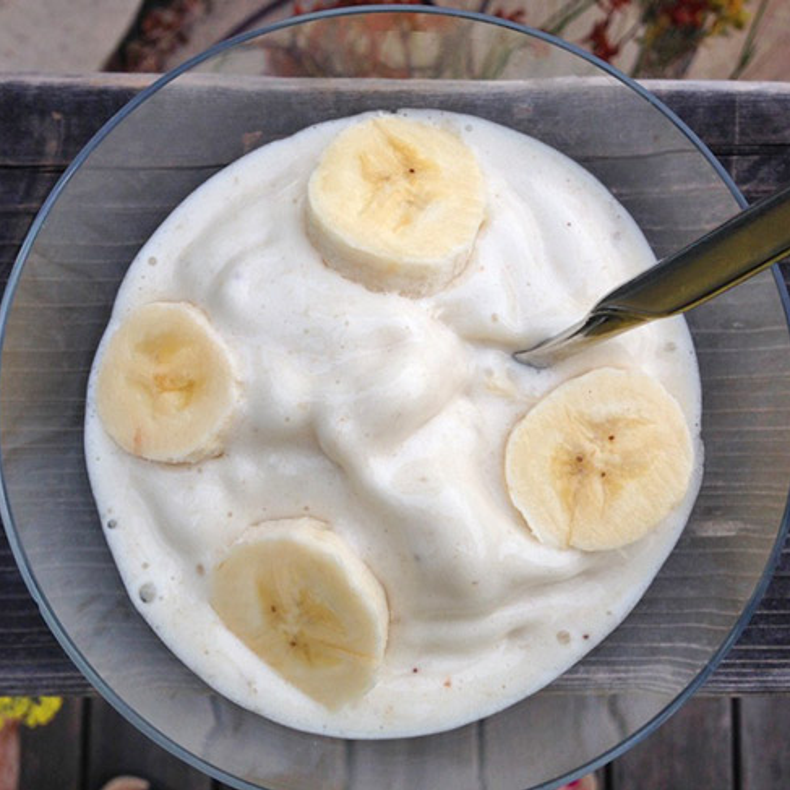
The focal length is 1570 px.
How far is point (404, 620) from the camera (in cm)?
25.5
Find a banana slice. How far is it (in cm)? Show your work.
Location: (305, 607)
Edge pixels: (244, 536), (370, 685)
Apparent size = sqrt((370 - 244)^2 + (685 - 536)^2) = 195 px
Actual size: about 3.1 cm
Distance = focal length * actual size / apparent size = 1570 * 3.1 / 195 = 25.0 cm
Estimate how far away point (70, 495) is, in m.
0.27
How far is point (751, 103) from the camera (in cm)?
28.3
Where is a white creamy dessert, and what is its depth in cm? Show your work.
Location: (393, 437)
Edge pixels: (91, 471), (699, 403)
Apparent size = sqrt((699 - 91)^2 + (471 - 403)^2) = 612 px
Actual size: about 10.0 cm
Distance = focal length * actual size / apparent size = 1570 * 10.0 / 612 = 25.7 cm
